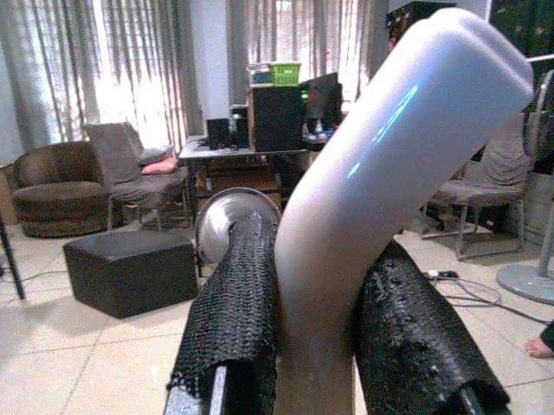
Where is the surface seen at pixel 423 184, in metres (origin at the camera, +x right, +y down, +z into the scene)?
(0.027, -0.004, 0.065)

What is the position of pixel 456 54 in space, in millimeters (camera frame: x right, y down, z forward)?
(31, -26, 62)

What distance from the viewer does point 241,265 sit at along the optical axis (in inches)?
2.77

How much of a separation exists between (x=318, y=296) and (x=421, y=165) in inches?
1.26

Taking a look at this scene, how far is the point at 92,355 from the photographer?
1.235 m

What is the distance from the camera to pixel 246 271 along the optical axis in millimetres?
69

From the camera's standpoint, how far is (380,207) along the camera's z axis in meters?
0.065

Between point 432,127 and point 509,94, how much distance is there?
0.050 feet

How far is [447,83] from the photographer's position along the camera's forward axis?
0.062 meters

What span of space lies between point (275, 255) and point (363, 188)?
2.4 centimetres

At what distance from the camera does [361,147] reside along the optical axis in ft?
0.213

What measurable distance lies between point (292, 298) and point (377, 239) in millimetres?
21

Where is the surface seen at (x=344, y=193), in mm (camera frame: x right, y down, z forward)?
(12, -2, 65)

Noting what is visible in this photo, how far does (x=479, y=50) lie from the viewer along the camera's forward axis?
0.061m

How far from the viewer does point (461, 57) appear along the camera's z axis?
0.061m

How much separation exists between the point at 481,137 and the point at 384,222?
0.079 ft

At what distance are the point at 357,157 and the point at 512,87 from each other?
30 millimetres

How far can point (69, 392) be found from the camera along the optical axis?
3.555 feet
